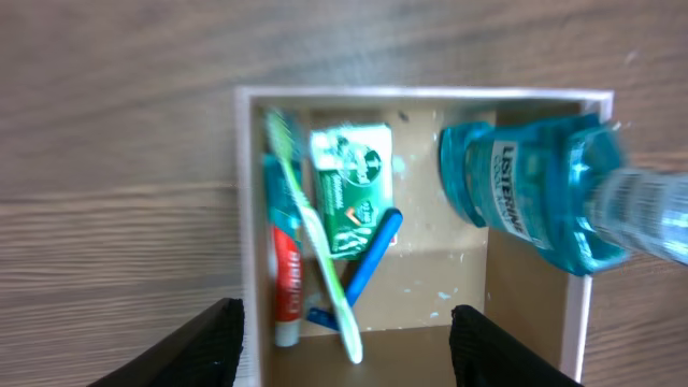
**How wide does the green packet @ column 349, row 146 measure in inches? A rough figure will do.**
about 2 inches

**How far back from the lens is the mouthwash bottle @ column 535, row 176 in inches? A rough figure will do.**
about 6 inches

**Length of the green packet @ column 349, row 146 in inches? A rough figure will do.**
about 4 inches

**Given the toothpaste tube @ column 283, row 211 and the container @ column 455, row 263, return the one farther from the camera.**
the container

